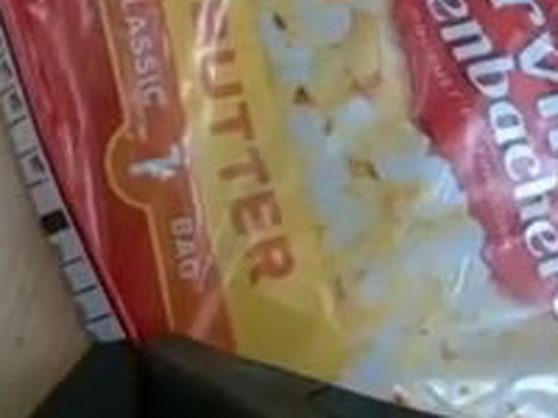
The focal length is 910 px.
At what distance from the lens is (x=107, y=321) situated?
0.324 feet

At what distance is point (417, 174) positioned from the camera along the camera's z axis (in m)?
0.119

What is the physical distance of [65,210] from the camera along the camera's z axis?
9.8 centimetres

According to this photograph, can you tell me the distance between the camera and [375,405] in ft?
0.261

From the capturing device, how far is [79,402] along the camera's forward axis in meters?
0.083

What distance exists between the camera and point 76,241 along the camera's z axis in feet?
0.321

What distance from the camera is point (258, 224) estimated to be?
0.108 meters

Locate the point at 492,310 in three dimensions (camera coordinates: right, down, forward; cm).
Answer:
(2.5, 1.3, 12.3)

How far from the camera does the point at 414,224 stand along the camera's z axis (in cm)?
11.8

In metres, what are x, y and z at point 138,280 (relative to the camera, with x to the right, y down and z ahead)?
(-0.016, 0.008, 0.100)

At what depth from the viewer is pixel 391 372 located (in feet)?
0.375

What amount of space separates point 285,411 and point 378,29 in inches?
2.36

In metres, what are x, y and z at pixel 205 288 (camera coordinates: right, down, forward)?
(-0.009, 0.009, 0.104)

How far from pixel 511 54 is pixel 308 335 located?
0.151ft
